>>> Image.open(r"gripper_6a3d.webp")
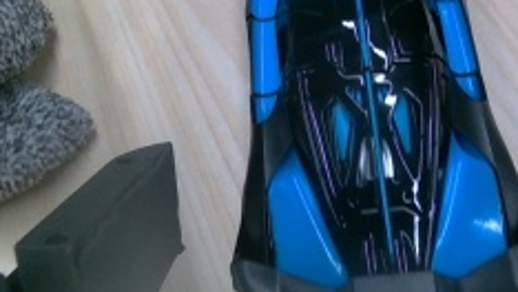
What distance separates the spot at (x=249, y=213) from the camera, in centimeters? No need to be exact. 12 cm
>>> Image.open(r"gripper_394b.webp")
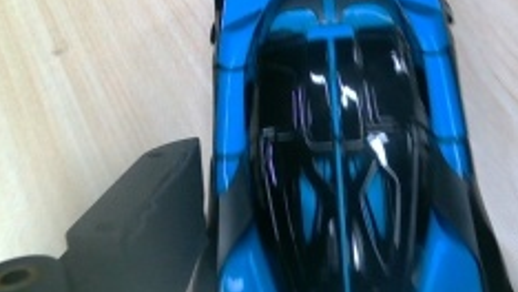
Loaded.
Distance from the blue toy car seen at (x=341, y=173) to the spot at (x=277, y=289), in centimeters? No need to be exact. 3 cm
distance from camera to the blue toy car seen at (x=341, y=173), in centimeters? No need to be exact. 10 cm
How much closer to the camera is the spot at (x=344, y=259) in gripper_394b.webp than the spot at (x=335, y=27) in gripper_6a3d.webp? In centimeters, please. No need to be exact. 4 cm
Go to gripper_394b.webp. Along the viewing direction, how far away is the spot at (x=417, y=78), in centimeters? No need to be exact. 11 cm
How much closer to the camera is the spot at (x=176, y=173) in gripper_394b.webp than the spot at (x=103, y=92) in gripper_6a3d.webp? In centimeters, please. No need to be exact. 9 cm
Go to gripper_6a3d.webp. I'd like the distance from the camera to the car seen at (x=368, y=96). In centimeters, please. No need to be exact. 12 cm
